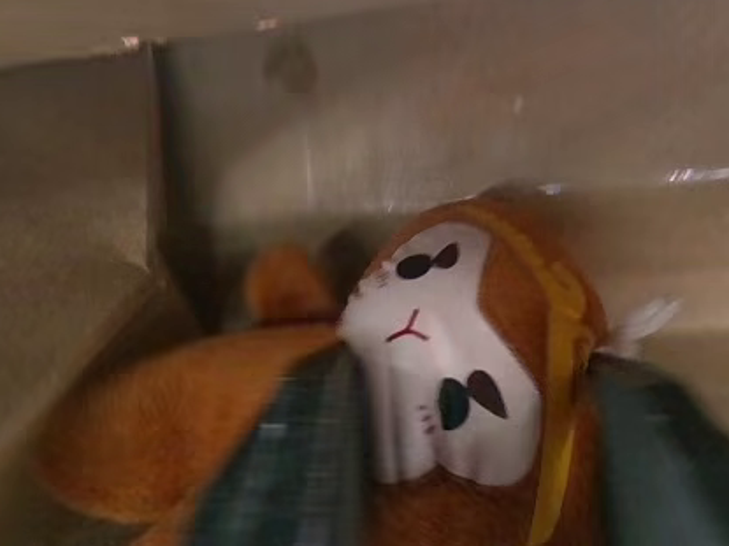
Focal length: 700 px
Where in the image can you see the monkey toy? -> <438, 446>
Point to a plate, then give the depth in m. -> I don't see a plate.
